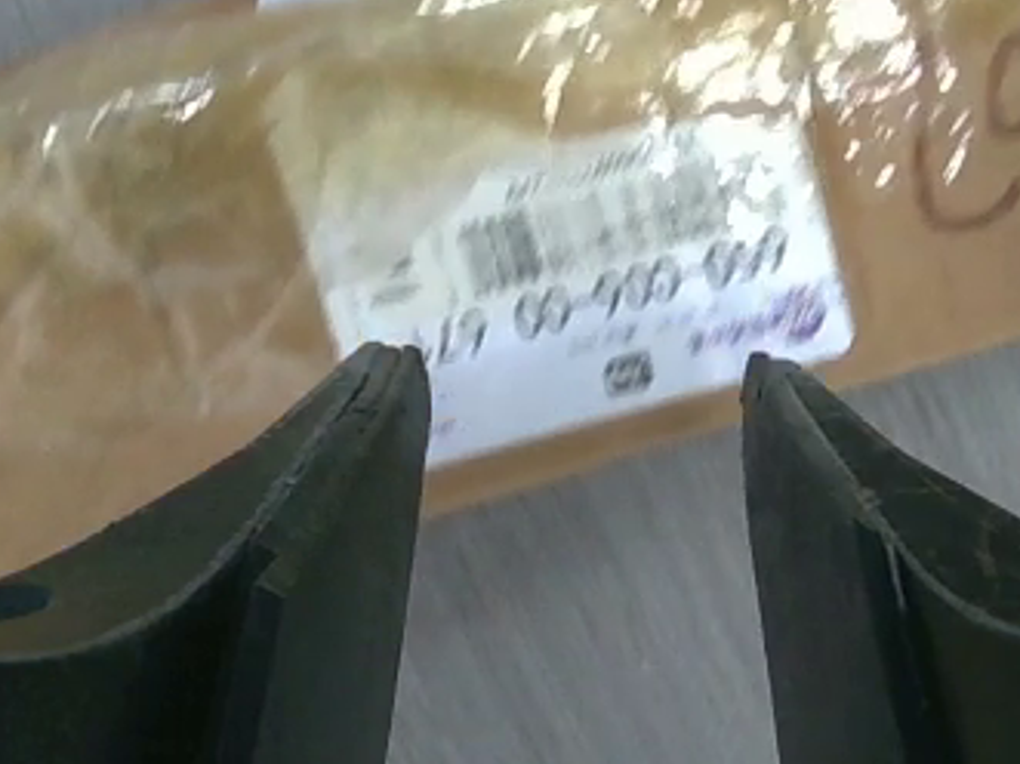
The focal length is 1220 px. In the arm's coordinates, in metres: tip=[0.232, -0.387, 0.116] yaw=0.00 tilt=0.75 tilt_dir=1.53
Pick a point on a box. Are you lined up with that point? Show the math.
Box: at (916, 100)
Where the gripper would land, going straight down: (573, 331)
Gap right in the image ≈ 0.050 m
Gap up in the image ≈ 0.033 m
Image right, in the arm's axes = (cos(yaw), sin(yaw)) = (cos(0.00), sin(0.00)) = (1.000, 0.000)
Image up, in the arm's axes = (-sin(yaw), cos(yaw)) = (0.000, 1.000)
Move = gap right · image right + gap up · image up = 0.050 · (1.000, 0.000) + 0.033 · (0.000, 1.000) = (0.050, 0.033) m
Goal = tip + move = (0.232, -0.387) + (0.050, 0.033) = (0.282, -0.354) m
Length of the move = √(0.050² + 0.033²) = 0.060 m
Lined up (within 0.02 m)? 0.060 ≥ 0.02, so no
